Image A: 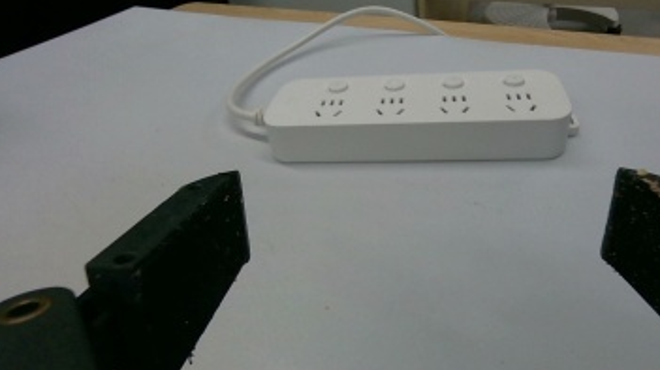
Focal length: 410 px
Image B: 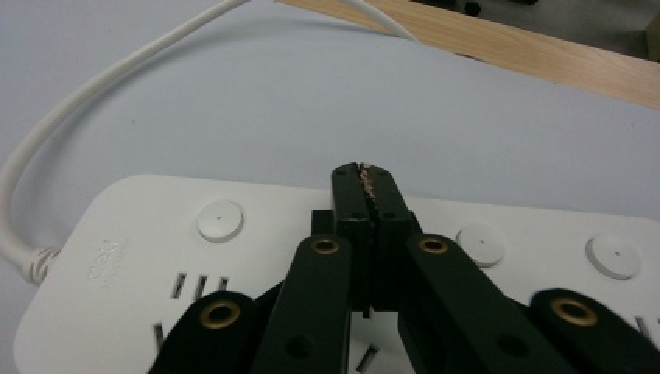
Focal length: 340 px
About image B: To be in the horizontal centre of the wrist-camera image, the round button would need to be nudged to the right.
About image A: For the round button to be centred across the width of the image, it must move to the left.
